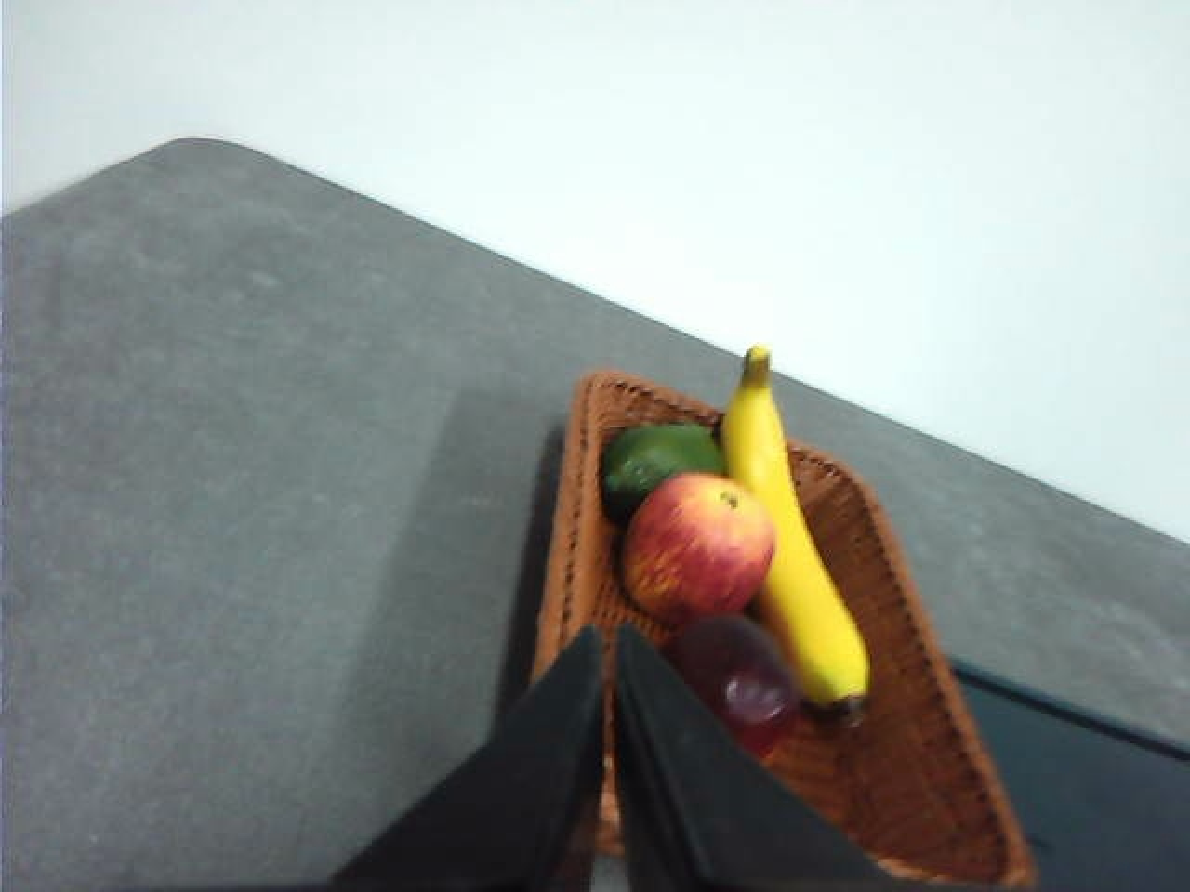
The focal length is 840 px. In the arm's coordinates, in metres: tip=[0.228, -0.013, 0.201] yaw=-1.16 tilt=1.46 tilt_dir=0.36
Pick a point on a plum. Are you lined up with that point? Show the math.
Plum: at (735, 682)
Where the gripper would land if lowered vertically: below the picture
Gap right in the picture ~ 0.098 m
Gap up in the picture ~ 0.146 m
Picture right, in the arm's axes = (cos(yaw), sin(yaw)) = (cos(-1.16), sin(-1.16)) = (0.399, -0.917)
Picture up, in the arm's axes = (-sin(yaw), cos(yaw)) = (0.917, 0.399)
Move = gap right * picture right + gap up * picture up = 0.098 * (0.399, -0.917) + 0.146 * (0.917, 0.399) = (0.173, -0.032) m
New position = tip + move = (0.228, -0.013) + (0.173, -0.032) = (0.401, -0.045) m
Length of the move = sqrt(0.173**2 + (-0.032)**2) = 0.176 m
Lined up (within 0.02 m)? 0.176 >= 0.02, so no
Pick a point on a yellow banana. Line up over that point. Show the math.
Yellow banana: at (791, 550)
Where the gripper would land if lowered vertically: below the picture
Gap right in the picture ~ 0.151 m
Gap up in the picture ~ 0.268 m
Picture right, in the arm's axes = (cos(yaw), sin(yaw)) = (cos(-1.16), sin(-1.16)) = (0.399, -0.917)
Picture up, in the arm's axes = (-sin(yaw), cos(yaw)) = (0.917, 0.399)
Move = gap right * picture right + gap up * picture up = 0.151 * (0.399, -0.917) + 0.268 * (0.917, 0.399) = (0.306, -0.032) m
New position = tip + move = (0.228, -0.013) + (0.306, -0.032) = (0.534, -0.045) m
Length of the move = sqrt(0.306**2 + (-0.032)**2) = 0.308 m
Lined up already (within 0.02 m)? 0.308 >= 0.02, so no
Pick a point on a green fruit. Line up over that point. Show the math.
Green fruit: at (655, 463)
Where the gripper would land if lowered vertically: below the picture
Gap right in the picture ~ 0.071 m
Gap up in the picture ~ 0.294 m
Picture right, in the arm's axes = (cos(yaw), sin(yaw)) = (cos(-1.16), sin(-1.16)) = (0.399, -0.917)
Picture up, in the arm's axes = (-sin(yaw), cos(yaw)) = (0.917, 0.399)
Move = gap right * picture right + gap up * picture up = 0.071 * (0.399, -0.917) + 0.294 * (0.917, 0.399) = (0.298, 0.052) m
New position = tip + move = (0.228, -0.013) + (0.298, 0.052) = (0.526, 0.039) m
Length of the move = sqrt(0.298**2 + 0.052**2) = 0.303 m
Lined up already (within 0.02 m)? 0.303 >= 0.02, so no
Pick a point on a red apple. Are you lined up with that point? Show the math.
Red apple: at (696, 543)
Where the gripper would land if lowered vertically: below the picture
Gap right in the picture ~ 0.086 m
Gap up in the picture ~ 0.222 m
Picture right, in the arm's axes = (cos(yaw), sin(yaw)) = (cos(-1.16), sin(-1.16)) = (0.399, -0.917)
Picture up, in the arm's axes = (-sin(yaw), cos(yaw)) = (0.917, 0.399)
Move = gap right * picture right + gap up * picture up = 0.086 * (0.399, -0.917) + 0.222 * (0.917, 0.399) = (0.238, 0.010) m
New position = tip + move = (0.228, -0.013) + (0.238, 0.010) = (0.466, -0.003) m
Length of the move = sqrt(0.238**2 + 0.010**2) = 0.238 m
Lined up (within 0.02 m)? 0.238 >= 0.02, so no
